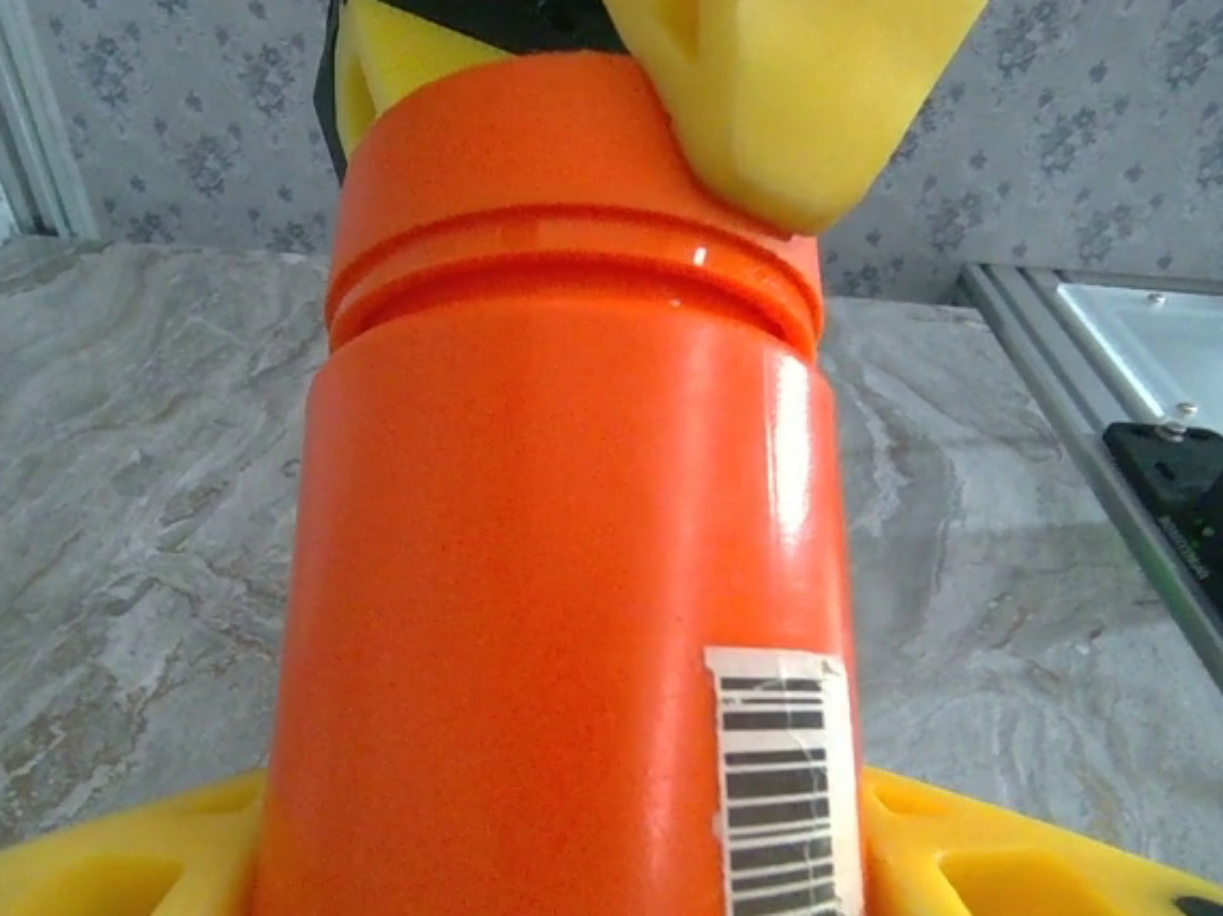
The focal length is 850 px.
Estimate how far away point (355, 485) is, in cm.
6.4
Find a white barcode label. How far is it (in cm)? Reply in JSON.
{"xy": [786, 756], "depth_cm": 5.9}
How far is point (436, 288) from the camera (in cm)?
6.9
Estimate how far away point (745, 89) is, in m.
0.06
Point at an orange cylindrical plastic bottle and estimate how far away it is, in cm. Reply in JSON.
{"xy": [571, 488], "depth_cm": 5.9}
